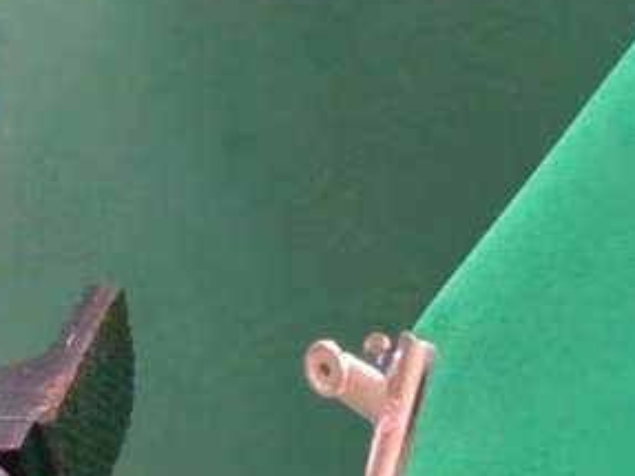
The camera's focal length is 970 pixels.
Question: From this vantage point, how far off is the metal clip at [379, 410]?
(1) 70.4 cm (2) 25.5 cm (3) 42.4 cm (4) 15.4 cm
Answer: 3

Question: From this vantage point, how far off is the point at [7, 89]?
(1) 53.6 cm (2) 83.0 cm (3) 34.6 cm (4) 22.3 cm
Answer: 2

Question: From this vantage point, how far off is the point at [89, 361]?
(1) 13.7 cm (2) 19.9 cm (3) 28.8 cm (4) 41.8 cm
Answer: 1

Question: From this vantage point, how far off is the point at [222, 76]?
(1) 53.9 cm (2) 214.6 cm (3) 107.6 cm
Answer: 1

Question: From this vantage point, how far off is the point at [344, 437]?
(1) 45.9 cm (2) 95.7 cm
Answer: 1

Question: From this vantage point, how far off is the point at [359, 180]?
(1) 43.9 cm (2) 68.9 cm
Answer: 1

